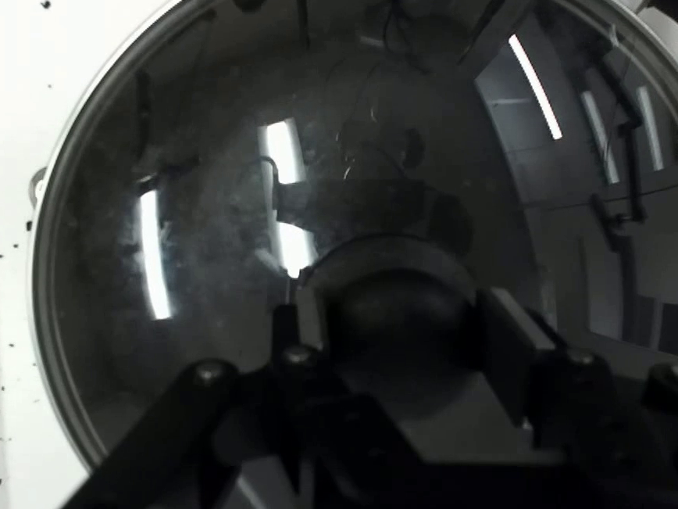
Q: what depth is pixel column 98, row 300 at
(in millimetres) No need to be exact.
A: I'd estimate 201 millimetres.
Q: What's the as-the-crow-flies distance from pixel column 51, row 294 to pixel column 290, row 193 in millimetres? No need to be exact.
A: It comes to 92 millimetres.
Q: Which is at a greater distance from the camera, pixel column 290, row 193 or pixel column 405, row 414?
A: Pixel column 290, row 193 sits farther back.
